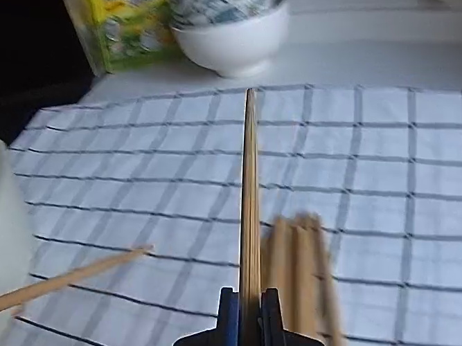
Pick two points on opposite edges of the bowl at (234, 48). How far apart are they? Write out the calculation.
Actual span ≈ 11.6 cm
Edge pixels: (188, 58), (288, 28)
Span in the image = √((288 - 188)² + (58 - 28)²) = 104 px
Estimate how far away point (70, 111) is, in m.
0.497
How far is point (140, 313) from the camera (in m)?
0.265
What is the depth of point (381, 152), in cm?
32.7
